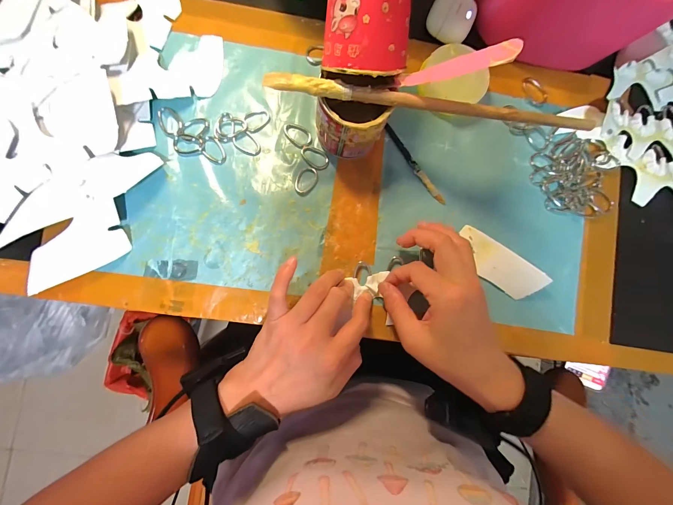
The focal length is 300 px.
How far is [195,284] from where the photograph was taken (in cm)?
28.8

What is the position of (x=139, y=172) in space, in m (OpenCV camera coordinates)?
(-0.177, -0.072, 0.269)

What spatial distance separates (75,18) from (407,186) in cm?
32.5

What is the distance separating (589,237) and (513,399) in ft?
0.692

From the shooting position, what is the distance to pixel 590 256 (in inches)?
12.83

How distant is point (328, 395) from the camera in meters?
0.260

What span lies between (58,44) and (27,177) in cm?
11.1

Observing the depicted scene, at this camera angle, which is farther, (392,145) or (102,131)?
(392,145)

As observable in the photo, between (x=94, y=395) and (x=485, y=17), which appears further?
(x=94, y=395)

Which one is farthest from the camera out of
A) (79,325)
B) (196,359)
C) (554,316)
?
(79,325)

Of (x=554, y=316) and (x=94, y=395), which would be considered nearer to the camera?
(x=554, y=316)

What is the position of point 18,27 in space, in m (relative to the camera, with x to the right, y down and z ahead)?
(-0.268, -0.190, 0.251)

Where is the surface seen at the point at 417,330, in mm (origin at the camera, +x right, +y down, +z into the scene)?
(67, 65, 248)

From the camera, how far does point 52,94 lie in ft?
0.776

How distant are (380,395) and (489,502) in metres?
0.176

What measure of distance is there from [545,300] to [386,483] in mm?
244

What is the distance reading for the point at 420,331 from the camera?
0.247 m

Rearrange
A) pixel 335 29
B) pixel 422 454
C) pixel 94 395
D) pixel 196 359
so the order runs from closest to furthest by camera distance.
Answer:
pixel 335 29
pixel 422 454
pixel 196 359
pixel 94 395

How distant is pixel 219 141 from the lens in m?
0.295

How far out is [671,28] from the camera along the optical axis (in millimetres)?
346

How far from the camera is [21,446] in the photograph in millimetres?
921

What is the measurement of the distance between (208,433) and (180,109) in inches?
11.45

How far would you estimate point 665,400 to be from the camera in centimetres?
78.0
